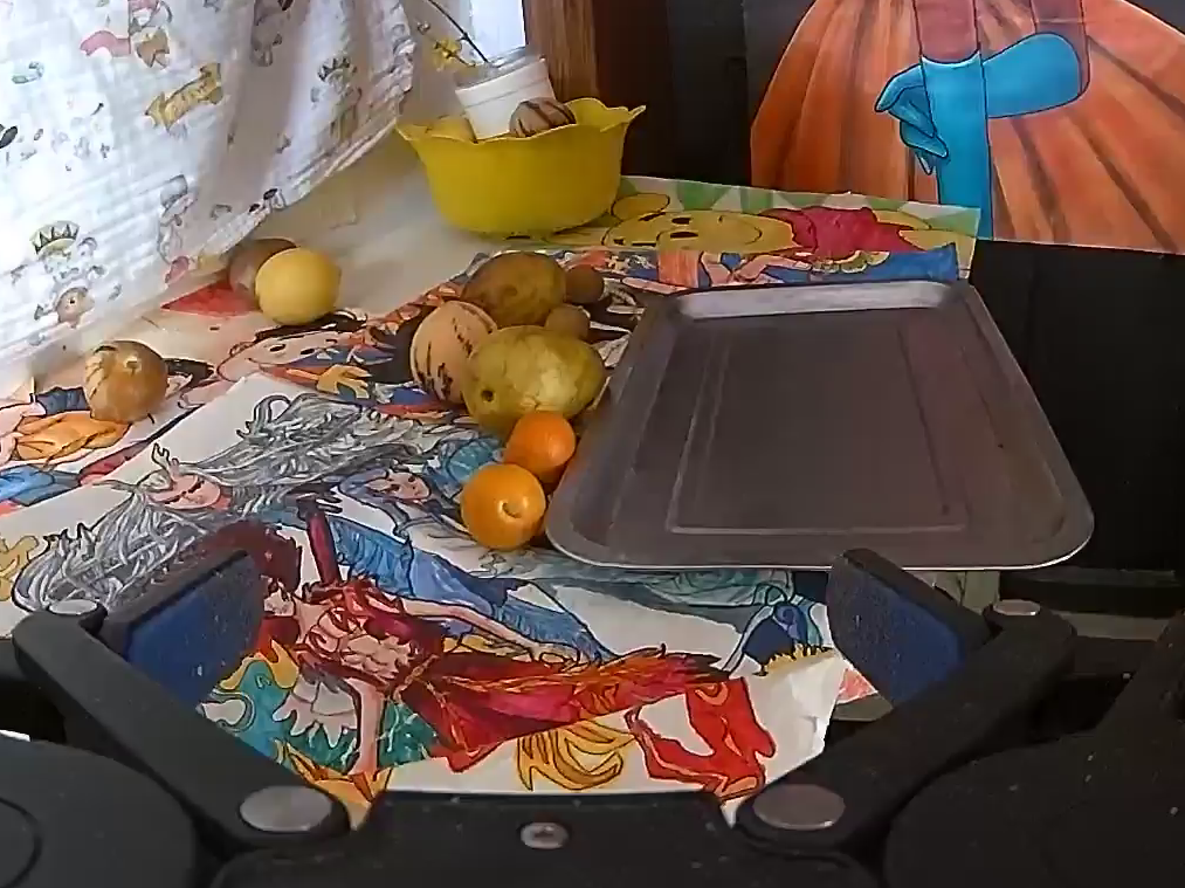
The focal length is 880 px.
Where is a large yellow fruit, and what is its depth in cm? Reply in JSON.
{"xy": [524, 370], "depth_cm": 39.2}
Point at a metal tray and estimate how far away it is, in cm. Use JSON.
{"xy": [791, 424], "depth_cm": 39.8}
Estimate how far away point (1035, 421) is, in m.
0.335
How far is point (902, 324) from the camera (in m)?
0.487
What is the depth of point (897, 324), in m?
0.488
